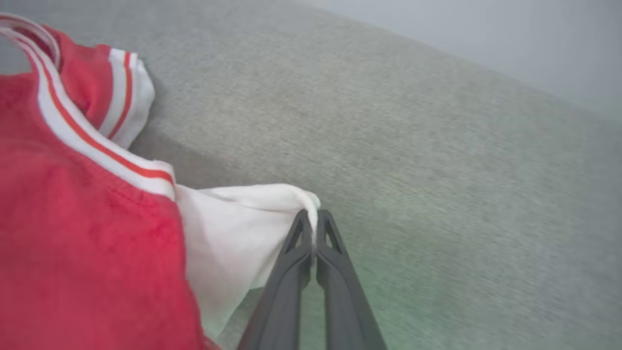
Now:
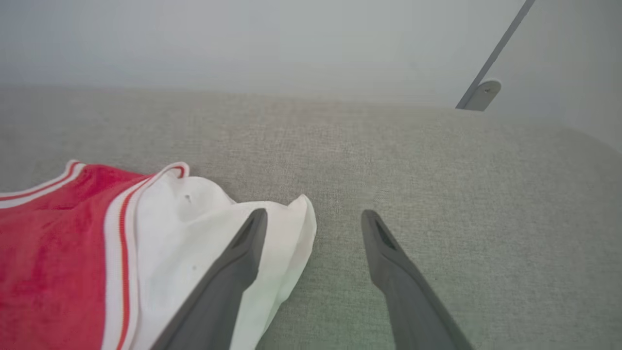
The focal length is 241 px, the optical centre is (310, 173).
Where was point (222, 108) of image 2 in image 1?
[444, 66]
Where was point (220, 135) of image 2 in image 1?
[449, 99]
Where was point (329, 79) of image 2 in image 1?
[519, 57]
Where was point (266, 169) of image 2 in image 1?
[506, 158]
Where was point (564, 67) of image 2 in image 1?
out of view
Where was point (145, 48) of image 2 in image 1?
out of view
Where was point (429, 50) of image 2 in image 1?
out of view
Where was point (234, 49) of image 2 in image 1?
out of view
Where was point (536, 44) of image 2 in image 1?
out of view
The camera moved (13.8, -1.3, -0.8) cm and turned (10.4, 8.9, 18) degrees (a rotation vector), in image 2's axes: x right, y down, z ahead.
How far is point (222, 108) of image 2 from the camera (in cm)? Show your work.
Match in image 1: (444, 66)
Lens distortion: small
Corrected for the turn = (444, 66) rotated by (-10.4, -8.9, -18) degrees = (364, 93)
Parallax in x = 364 - 222 = 142 px
Pixels from centre = 364 - 310 = 54 px
Depth = (focal length × move right - pixels from centre × move ahead) / parallax = (241 × 13.8 - 54 × (-0.8)) / 142 = (3325.8 - (-43.2)) / 142 = 3369 / 142 = 23.7 cm
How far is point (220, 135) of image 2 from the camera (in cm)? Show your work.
Match in image 1: (449, 99)
Lens distortion: small
Corrected for the turn = (449, 99) rotated by (-10.4, -8.9, -18) degrees = (379, 118)
Parallax in x = 379 - 220 = 159 px
Pixels from centre = 379 - 310 = 69 px
Depth = (focal length × move right - pixels from centre × move ahead) / parallax = (241 × 13.8 - 69 × (-0.8)) / 159 = (3325.8 - (-55.2)) / 159 = 3381 / 159 = 21.3 cm
